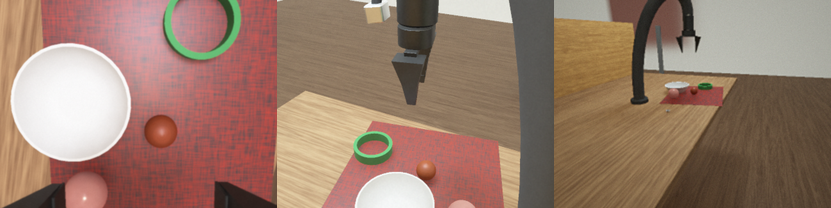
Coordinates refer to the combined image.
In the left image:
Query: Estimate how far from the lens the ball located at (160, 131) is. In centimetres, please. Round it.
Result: approximately 30 cm
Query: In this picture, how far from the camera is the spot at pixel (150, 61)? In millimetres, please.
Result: approximately 331 mm
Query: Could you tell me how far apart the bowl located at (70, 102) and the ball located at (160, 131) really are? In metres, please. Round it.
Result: approximately 0.13 m
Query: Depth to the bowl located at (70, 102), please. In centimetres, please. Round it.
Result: approximately 34 cm
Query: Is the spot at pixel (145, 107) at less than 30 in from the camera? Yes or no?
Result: yes
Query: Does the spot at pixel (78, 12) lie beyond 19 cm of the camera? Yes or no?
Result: yes
